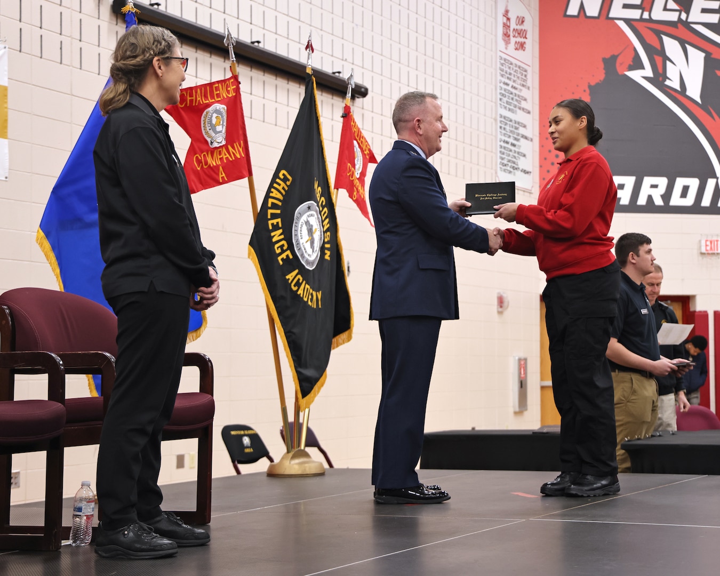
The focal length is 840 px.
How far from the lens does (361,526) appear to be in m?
2.67

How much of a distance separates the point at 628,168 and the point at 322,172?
597 centimetres

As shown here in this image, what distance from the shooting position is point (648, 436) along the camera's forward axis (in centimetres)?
436

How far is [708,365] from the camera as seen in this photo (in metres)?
9.67

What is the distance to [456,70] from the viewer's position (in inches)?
336

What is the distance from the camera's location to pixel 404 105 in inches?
134

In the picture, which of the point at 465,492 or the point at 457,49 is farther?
the point at 457,49

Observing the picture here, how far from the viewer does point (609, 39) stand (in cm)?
991

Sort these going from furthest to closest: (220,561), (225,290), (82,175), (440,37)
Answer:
(440,37) → (225,290) → (82,175) → (220,561)

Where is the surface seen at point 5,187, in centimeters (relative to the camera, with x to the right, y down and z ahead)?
(-188, -53, 448)

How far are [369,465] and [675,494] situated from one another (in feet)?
13.6

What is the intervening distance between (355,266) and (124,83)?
4735mm

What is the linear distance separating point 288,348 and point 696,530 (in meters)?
2.44

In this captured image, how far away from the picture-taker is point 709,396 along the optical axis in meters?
9.55

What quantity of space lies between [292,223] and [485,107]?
4994 millimetres

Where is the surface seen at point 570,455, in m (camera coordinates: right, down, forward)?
(0.81, 0.64, 3.23)

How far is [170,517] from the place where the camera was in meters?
2.50

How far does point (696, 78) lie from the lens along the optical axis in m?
9.90

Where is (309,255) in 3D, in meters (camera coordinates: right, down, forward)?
(-0.28, -0.18, 4.63)

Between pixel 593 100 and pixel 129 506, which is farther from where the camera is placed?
pixel 593 100

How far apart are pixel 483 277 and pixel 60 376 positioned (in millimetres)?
6682

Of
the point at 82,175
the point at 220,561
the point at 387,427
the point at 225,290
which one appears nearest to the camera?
the point at 220,561

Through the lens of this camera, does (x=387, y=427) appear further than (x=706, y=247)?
No
